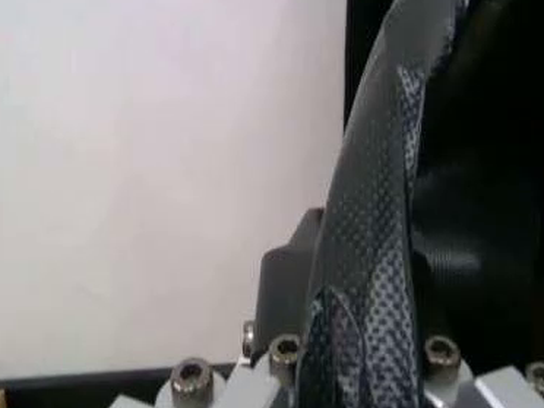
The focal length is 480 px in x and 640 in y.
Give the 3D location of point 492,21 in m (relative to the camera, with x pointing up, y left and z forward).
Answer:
(0.036, -0.059, 0.125)

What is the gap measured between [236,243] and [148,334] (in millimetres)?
135

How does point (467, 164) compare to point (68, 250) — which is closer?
point (467, 164)

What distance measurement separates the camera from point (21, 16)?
413 mm

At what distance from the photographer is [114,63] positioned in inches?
16.93

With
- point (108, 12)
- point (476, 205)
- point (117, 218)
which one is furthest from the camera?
point (117, 218)

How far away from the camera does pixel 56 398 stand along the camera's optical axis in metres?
0.56

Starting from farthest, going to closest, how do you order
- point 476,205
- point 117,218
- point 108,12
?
point 117,218
point 108,12
point 476,205

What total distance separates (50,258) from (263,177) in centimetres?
23.0

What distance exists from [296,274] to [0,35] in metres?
0.40

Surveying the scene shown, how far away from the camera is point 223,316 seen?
537 millimetres

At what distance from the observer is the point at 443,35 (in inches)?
4.27

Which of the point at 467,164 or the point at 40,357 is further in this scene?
the point at 40,357

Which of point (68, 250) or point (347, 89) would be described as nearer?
point (347, 89)

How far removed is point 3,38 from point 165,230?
0.19 m

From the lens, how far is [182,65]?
43.4 cm

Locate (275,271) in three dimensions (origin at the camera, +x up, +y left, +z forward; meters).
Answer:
(-0.013, -0.001, 0.117)

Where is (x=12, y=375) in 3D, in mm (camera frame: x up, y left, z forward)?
(-149, 300, 553)

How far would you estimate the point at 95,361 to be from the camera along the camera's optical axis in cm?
55.3

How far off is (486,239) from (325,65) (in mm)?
313

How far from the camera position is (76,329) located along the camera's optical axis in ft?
1.75

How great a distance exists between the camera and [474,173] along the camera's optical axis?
147mm

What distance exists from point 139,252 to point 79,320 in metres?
0.10
